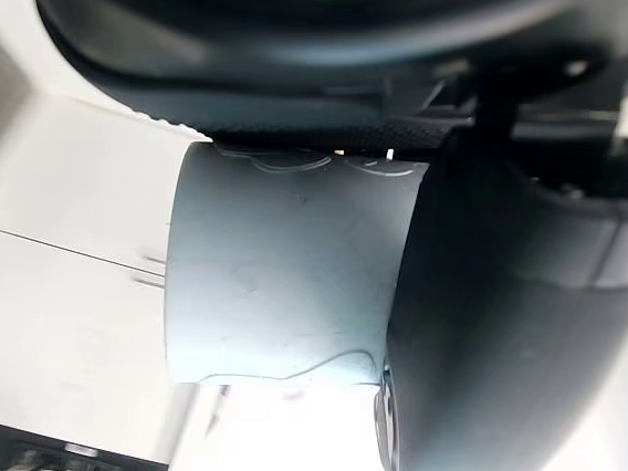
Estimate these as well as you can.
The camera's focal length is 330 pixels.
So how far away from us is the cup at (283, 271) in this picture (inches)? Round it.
About 3 inches from the camera.
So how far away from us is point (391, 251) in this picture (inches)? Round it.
About 3 inches from the camera.
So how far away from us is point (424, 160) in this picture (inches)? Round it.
About 3 inches from the camera.
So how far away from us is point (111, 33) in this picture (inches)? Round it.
About 2 inches from the camera.
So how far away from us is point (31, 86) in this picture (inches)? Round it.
About 36 inches from the camera.
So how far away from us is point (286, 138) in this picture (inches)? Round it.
About 3 inches from the camera.
